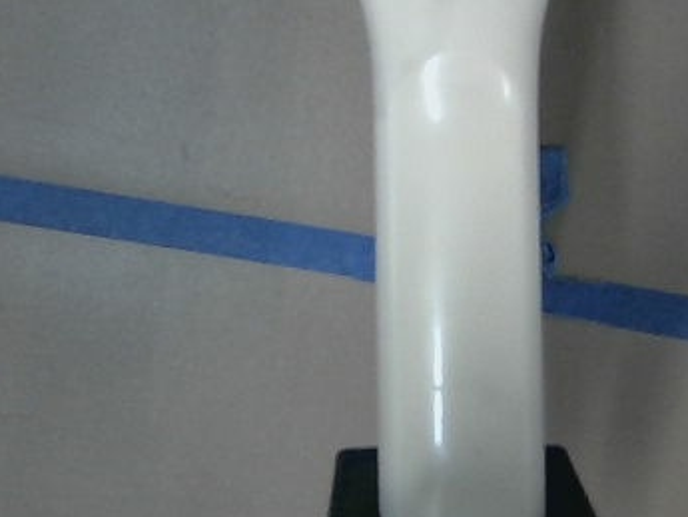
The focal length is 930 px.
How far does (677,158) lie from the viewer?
18.8 cm

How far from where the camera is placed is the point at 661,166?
189 mm

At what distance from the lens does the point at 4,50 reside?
0.611ft

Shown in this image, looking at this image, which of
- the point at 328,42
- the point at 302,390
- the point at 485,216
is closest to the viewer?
the point at 485,216

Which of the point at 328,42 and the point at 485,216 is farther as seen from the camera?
the point at 328,42

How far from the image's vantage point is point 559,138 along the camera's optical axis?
18.7cm

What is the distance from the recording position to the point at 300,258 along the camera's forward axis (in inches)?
7.86

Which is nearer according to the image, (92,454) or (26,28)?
(26,28)

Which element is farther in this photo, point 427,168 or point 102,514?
point 102,514

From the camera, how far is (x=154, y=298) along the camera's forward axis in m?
0.205

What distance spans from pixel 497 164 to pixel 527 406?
0.033 meters

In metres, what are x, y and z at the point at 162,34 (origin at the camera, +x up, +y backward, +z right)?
(0.045, -0.183, -0.036)

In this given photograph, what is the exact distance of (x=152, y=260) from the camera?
201mm

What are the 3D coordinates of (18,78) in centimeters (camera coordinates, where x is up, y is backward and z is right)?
(3.6, -18.8, -6.6)

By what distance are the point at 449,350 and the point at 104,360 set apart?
0.361 feet

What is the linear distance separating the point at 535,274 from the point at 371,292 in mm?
78

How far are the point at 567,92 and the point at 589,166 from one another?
0.054 ft

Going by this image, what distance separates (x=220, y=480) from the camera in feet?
0.724

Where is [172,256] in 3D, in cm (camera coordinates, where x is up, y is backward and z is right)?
(0.1, -20.1, -3.7)

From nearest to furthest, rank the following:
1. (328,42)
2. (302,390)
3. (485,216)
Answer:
(485,216), (328,42), (302,390)

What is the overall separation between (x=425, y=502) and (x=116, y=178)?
102 millimetres

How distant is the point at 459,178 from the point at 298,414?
10.6cm

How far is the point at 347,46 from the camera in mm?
182
